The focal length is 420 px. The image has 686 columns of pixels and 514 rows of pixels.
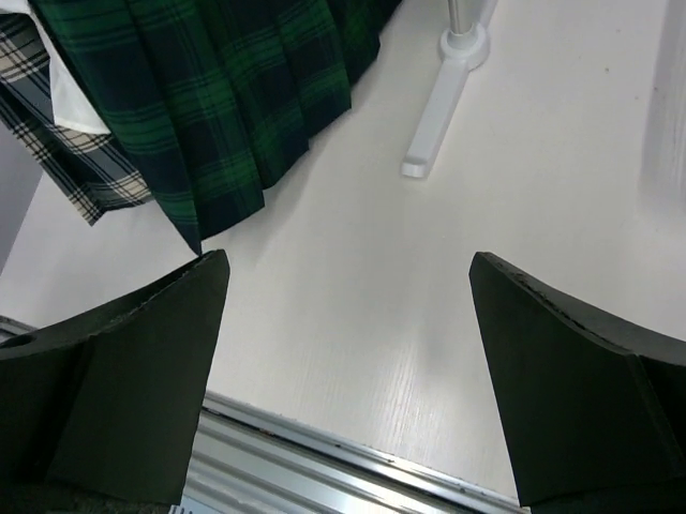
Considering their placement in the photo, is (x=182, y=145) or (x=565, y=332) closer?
(x=565, y=332)

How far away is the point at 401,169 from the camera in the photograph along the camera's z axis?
54.0cm

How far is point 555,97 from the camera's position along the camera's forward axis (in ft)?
1.655

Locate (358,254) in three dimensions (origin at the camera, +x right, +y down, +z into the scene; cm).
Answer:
(1.3, -0.6, 52.2)

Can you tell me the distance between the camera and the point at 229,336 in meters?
0.544

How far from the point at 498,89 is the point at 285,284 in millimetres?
370

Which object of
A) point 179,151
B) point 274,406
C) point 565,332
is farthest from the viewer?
point 274,406

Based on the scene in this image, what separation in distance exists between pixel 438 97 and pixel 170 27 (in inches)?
12.98

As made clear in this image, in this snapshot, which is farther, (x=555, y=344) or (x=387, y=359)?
(x=387, y=359)

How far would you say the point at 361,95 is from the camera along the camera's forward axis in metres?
0.599

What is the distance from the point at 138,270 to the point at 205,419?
0.840 ft

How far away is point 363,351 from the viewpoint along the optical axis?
48.0 cm

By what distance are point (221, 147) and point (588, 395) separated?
390mm

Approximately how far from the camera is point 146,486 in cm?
9.6

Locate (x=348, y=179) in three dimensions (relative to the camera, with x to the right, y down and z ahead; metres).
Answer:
(0.001, -0.107, 0.562)

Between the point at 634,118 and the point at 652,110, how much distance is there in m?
0.020

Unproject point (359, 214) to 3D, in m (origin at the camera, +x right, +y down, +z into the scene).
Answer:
(0.015, -0.057, 0.539)

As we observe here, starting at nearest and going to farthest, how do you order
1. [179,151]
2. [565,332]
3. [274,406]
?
[565,332], [179,151], [274,406]

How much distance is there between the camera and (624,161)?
1.496 ft

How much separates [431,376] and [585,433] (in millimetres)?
381

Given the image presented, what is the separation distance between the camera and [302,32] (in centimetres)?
44.5

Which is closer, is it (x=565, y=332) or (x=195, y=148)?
(x=565, y=332)

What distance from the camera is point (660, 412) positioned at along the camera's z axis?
62 millimetres
